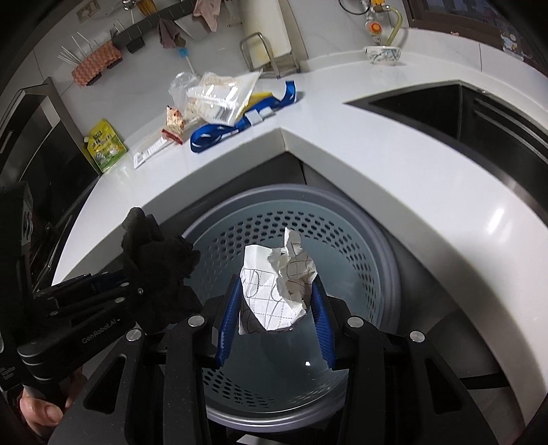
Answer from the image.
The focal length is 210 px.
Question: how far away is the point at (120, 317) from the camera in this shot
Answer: 0.085 meters

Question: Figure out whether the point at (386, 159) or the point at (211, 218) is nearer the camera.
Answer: The point at (386, 159)

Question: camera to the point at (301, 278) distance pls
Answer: 0.110 meters

